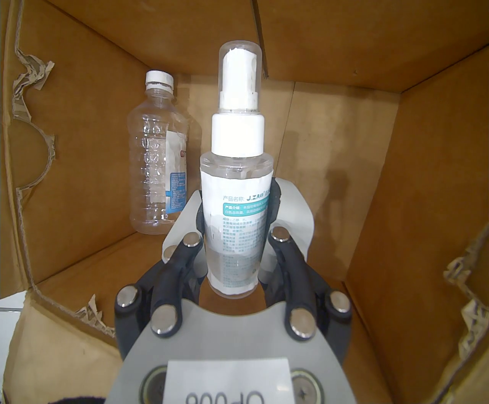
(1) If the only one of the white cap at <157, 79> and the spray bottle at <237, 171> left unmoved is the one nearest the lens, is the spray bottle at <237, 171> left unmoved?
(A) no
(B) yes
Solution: (B)
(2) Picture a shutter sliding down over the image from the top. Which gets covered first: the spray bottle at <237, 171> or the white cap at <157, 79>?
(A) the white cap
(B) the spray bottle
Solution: (A)
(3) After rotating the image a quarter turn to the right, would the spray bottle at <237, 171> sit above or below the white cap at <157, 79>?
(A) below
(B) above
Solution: (A)
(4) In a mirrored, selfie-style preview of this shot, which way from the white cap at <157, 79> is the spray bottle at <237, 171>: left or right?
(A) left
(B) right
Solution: (A)
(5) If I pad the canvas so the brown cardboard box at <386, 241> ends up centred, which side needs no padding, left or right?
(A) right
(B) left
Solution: (B)
